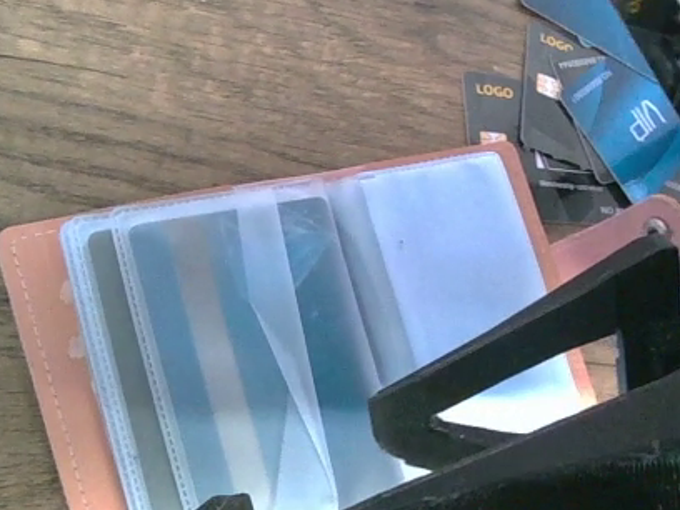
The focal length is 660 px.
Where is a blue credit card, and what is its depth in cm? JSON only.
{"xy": [622, 110], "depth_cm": 25.8}
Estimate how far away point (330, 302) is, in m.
0.179
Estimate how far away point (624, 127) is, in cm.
25.6
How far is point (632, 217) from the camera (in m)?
0.219
